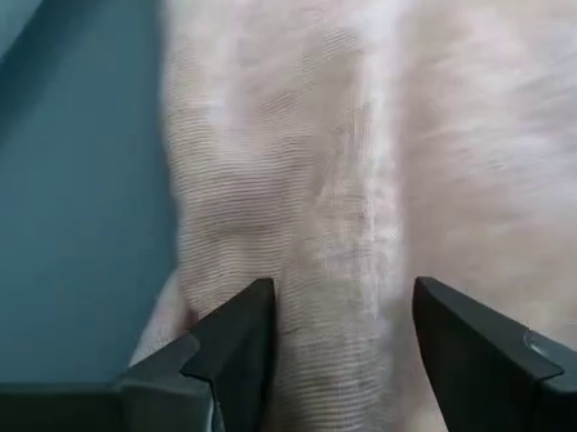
how much do we shift the wrist sideways to center the fingers on the cloth near (x=449, y=136)
Measure in inches. Reply in plain English. From here, 1.4in to the right.
How much should the hand move up or down, in its own frame, to line up with the cloth near (x=449, y=136) (inches)? Reply in plain English. 1.5in up relative to the gripper axis.
Depth to the cloth near (x=449, y=136), please. Measure in inches. Reply in plain English. I'd say 5.2in.
